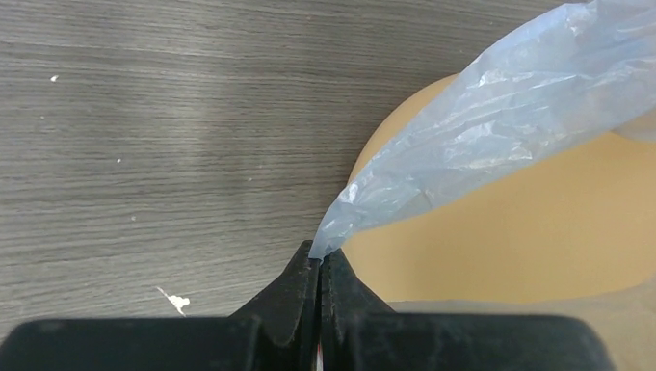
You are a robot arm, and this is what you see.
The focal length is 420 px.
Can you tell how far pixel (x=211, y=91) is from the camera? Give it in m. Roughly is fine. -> Around 0.22 meters.
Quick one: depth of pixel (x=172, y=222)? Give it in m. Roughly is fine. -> 0.22 meters, roughly.
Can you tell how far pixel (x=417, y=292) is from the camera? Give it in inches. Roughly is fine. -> 9 inches, roughly.
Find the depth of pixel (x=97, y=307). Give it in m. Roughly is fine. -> I'd say 0.21 meters.
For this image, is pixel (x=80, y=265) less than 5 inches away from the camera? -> No.
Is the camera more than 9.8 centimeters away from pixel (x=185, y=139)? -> Yes.
